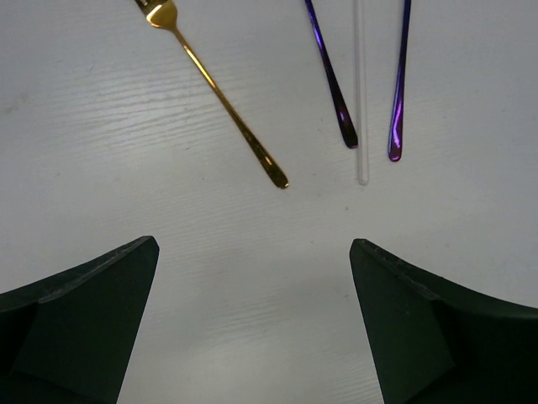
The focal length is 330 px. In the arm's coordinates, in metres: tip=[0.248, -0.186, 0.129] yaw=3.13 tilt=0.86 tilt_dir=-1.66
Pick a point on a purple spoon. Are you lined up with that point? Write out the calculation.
Purple spoon: pixel (397, 122)
Spot straight below the gripper: (246, 224)
Error right in the picture ≈ 0.122 m
Error up in the picture ≈ 0.083 m
Picture right, in the arm's axes = (cos(yaw), sin(yaw)) = (cos(3.13), sin(3.13)) = (-1.000, 0.012)
Picture up, in the arm's axes = (-sin(yaw), cos(yaw)) = (-0.012, -1.000)
Move = error right · picture right + error up · picture up = 0.122 · (-1.000, 0.012) + 0.083 · (-0.012, -1.000) = (-0.123, -0.082) m
Target = tip + move = (0.248, -0.186) + (-0.123, -0.082) = (0.125, -0.268) m
Length of the move = √((-0.123)² + (-0.082)²) = 0.148 m
Lined up (within 0.02 m)? 0.148 ≥ 0.02, so no
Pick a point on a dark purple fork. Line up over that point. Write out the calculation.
Dark purple fork: pixel (342, 115)
Spot straight below the gripper: (246, 224)
Error right in the picture ≈ 0.076 m
Error up in the picture ≈ 0.088 m
Picture right, in the arm's axes = (cos(yaw), sin(yaw)) = (cos(3.13), sin(3.13)) = (-1.000, 0.012)
Picture up, in the arm's axes = (-sin(yaw), cos(yaw)) = (-0.012, -1.000)
Move = error right · picture right + error up · picture up = 0.076 · (-1.000, 0.012) + 0.088 · (-0.012, -1.000) = (-0.077, -0.087) m
Target = tip + move = (0.248, -0.186) + (-0.077, -0.087) = (0.171, -0.273) m
Length of the move = √((-0.077)² + (-0.087)²) = 0.116 m
Lined up before moving (within 0.02 m)? 0.116 ≥ 0.02, so no
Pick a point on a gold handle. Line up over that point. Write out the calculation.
Gold handle: pixel (275, 172)
Spot straight below the gripper: (246, 224)
Error right in the picture ≈ 0.023 m
Error up in the picture ≈ 0.041 m
Picture right, in the arm's axes = (cos(yaw), sin(yaw)) = (cos(3.13), sin(3.13)) = (-1.000, 0.012)
Picture up, in the arm's axes = (-sin(yaw), cos(yaw)) = (-0.012, -1.000)
Move = error right · picture right + error up · picture up = 0.023 · (-1.000, 0.012) + 0.041 · (-0.012, -1.000) = (-0.023, -0.041) m
Target = tip + move = (0.248, -0.186) + (-0.023, -0.041) = (0.225, -0.227) m
Length of the move = √((-0.023)² + (-0.041)²) = 0.047 m
Lined up before moving (within 0.02 m)? 0.047 ≥ 0.02, so no
